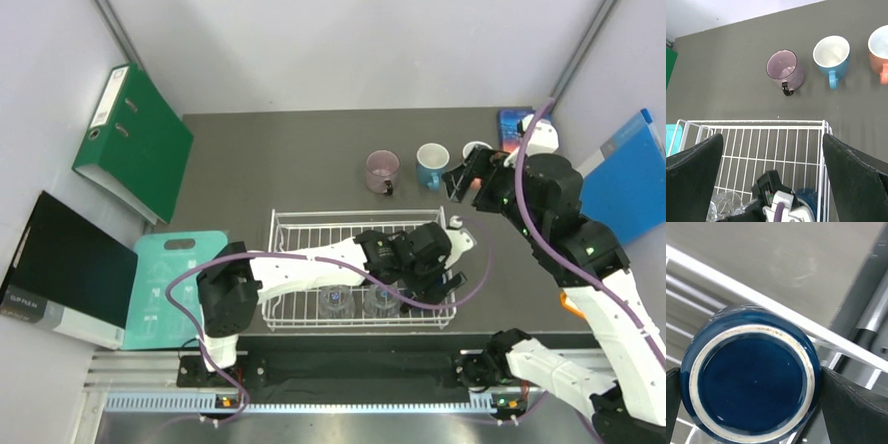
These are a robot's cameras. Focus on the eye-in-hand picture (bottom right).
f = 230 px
what's the side-to-side gap from the fingers to the dark navy mug located at <754, 395>
[inches]
Answer: 0.1 in right
